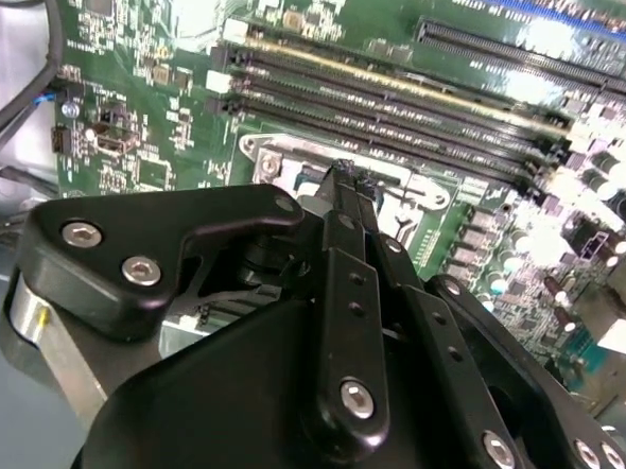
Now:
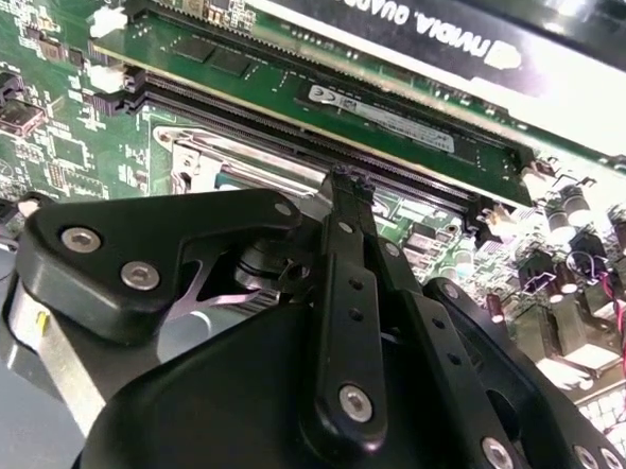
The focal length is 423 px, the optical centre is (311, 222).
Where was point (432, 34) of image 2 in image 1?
out of view
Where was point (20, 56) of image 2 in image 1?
[130, 85]
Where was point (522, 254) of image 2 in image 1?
[571, 225]
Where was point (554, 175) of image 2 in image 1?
[589, 136]
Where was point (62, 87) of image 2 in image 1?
[161, 109]
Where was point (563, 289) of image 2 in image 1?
[617, 249]
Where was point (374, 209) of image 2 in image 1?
[436, 196]
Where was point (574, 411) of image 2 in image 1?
on the gripper
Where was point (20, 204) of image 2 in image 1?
hidden
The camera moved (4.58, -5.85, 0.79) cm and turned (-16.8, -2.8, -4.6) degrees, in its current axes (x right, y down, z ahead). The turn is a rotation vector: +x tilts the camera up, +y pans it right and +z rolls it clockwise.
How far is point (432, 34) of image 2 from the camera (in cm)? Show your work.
Same point in image 1: out of view, so can't triangulate
Depth: about 6.0 cm
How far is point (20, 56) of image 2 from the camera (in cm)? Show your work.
Same point in image 1: (130, 85)
Lens distortion: small
With the camera's turn undone = (130, 85) rotated by (16.8, 2.8, 4.6) degrees = (146, -83)
Shift in y = -83 - 56 = -139 px
Pixels from centre = -83 - 222 = -305 px
Depth = (focal length * move down - pixels from centre * move ahead) / shift = (423 * (-5.85) - (-305) * 0.79) / (-139) = (-2474.55 - (-240.95)) / (-139) = -2233.6 / (-139) = 16.1 cm
